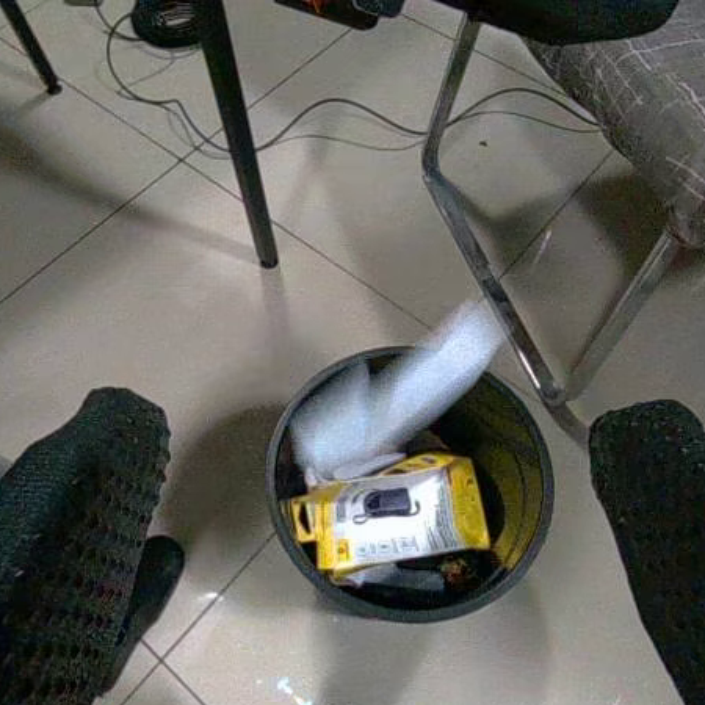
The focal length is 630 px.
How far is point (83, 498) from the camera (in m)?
0.07
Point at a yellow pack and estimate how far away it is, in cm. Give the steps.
Pixel: (414, 509)
Edges: (382, 473), (396, 560)
Size in pixels = sqrt((396 - 382)^2 + (560 - 473)^2) = 88 px
Actual size ≈ 8.2 cm
Distance from the camera = focal length * actual size / size in pixels = 630 * 8.2 / 88 = 58.7 cm
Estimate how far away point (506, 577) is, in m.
0.49
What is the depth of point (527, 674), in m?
0.68
